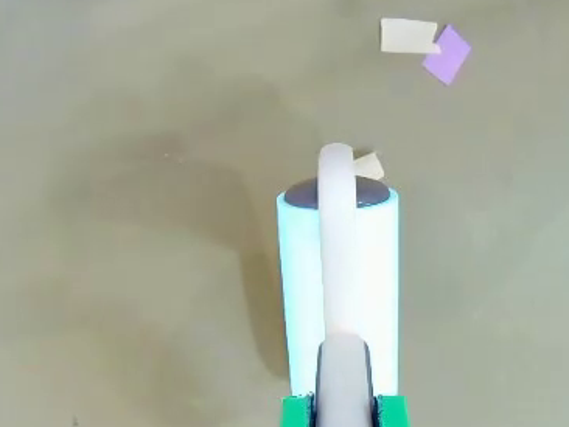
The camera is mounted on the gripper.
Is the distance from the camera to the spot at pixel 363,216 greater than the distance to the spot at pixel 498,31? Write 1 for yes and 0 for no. 0
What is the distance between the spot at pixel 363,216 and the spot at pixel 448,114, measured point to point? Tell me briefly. Straight line: 15.0cm.
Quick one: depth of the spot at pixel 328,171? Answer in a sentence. That's 16.3cm.
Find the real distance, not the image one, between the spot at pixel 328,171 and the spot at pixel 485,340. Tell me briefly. About 20.3cm.
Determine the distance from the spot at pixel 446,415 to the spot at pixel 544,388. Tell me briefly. Around 8.0cm.
